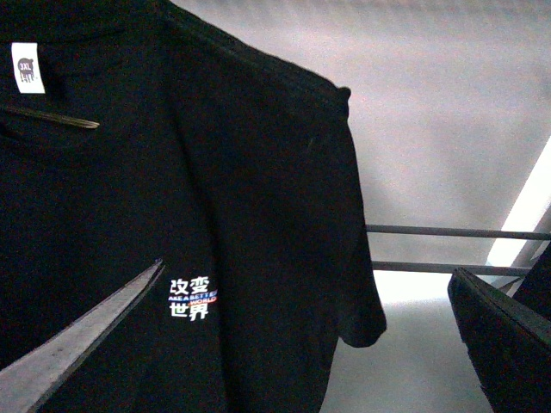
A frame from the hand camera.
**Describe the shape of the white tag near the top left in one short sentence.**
The white tag is roughly rectangular.

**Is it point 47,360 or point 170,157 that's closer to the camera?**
Point 47,360, it seems.

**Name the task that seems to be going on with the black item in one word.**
Hanging

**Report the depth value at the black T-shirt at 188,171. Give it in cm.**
Maybe 23.1 centimeters.

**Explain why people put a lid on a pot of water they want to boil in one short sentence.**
A lid keeps the heat in, so the water boils sooner.

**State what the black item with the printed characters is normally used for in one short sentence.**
It is normally worn to cover the upper body.

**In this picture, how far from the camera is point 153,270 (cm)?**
About 8.9 centimeters from the camera.

